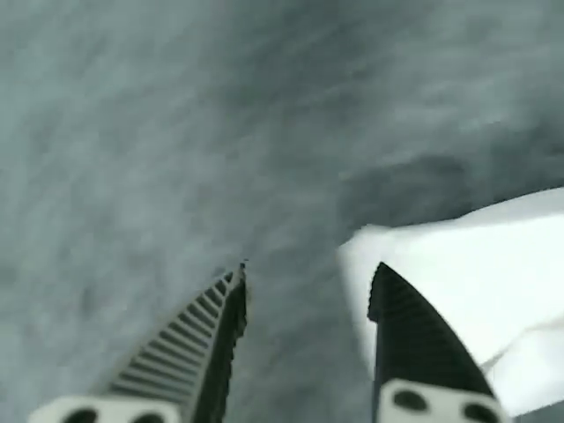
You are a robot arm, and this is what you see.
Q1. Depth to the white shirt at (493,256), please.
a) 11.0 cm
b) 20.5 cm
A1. b

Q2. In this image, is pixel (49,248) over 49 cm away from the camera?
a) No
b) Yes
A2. a

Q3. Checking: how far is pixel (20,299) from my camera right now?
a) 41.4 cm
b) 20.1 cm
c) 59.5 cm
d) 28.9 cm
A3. b

